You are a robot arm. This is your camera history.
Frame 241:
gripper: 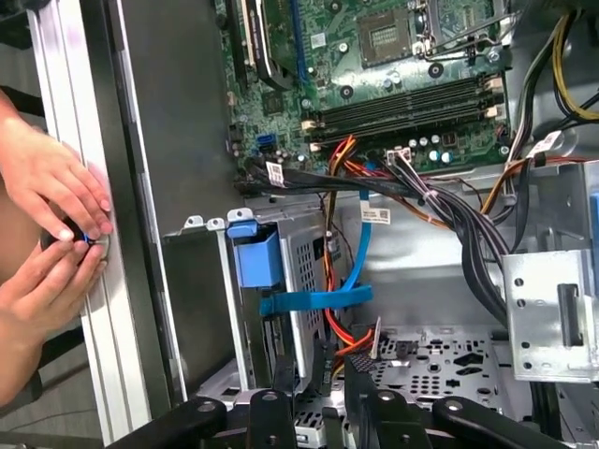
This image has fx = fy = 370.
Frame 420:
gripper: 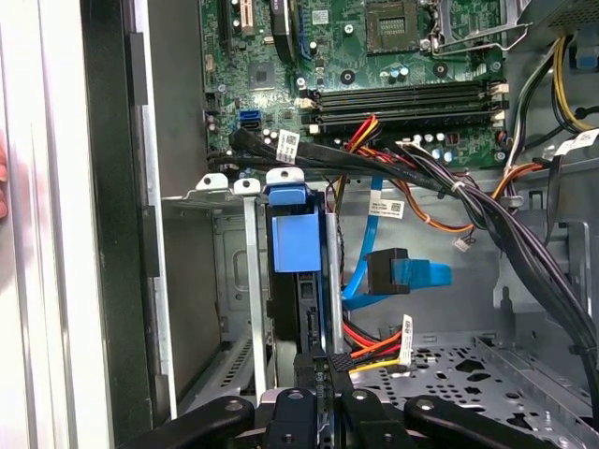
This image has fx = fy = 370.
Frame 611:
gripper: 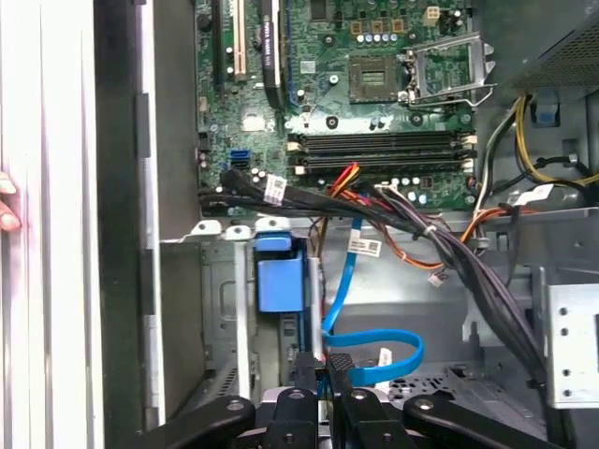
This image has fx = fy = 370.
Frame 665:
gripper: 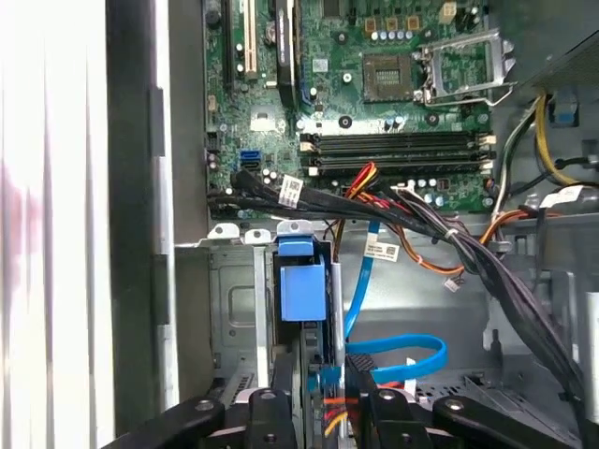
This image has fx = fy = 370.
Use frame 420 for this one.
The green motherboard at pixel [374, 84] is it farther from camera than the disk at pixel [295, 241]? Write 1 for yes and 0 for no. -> 1
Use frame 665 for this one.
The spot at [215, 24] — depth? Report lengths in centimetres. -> 32.1 cm
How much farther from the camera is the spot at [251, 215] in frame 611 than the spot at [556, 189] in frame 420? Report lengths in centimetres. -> 10.9 cm
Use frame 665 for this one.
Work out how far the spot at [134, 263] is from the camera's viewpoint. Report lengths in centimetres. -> 16.2 cm
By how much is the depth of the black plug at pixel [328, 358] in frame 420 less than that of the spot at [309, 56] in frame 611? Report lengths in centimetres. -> 17.6 cm
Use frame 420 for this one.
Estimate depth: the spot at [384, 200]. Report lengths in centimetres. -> 26.6 cm
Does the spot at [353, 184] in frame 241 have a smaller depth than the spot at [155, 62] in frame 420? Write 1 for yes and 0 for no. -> 0
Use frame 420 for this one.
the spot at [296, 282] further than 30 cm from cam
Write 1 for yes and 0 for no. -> 0
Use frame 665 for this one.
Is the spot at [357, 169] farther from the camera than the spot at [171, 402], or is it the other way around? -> the spot at [357, 169]
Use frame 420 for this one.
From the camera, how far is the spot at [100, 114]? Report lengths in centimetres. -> 15.8 cm
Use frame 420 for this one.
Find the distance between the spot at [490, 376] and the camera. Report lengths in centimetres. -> 25.4 cm
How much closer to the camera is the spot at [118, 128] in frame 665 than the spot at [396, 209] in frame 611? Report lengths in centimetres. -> 10.8 cm
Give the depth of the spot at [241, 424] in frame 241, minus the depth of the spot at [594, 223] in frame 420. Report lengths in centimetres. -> -10.2 cm
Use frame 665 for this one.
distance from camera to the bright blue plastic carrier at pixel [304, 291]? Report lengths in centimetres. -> 17.7 cm
